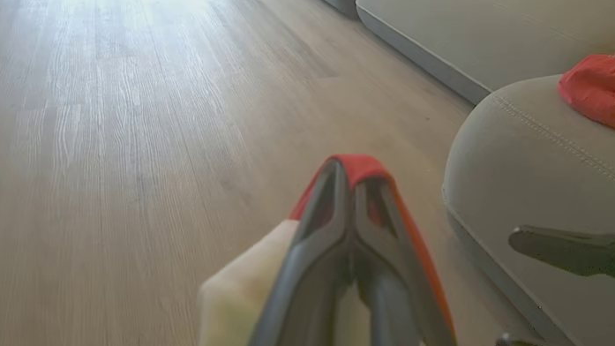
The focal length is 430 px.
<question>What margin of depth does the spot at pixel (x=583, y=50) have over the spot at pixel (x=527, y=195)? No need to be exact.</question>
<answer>303mm.</answer>
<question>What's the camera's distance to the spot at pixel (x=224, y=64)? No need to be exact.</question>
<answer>1454mm.</answer>
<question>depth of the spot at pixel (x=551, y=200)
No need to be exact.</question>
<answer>543mm.</answer>
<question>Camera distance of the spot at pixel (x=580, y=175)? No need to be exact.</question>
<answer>506mm.</answer>
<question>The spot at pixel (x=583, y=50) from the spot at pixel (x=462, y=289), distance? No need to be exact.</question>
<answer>603mm.</answer>
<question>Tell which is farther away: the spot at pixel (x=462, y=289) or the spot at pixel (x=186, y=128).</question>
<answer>The spot at pixel (x=186, y=128).</answer>
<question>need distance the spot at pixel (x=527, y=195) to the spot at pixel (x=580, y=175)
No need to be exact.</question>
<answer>84mm.</answer>
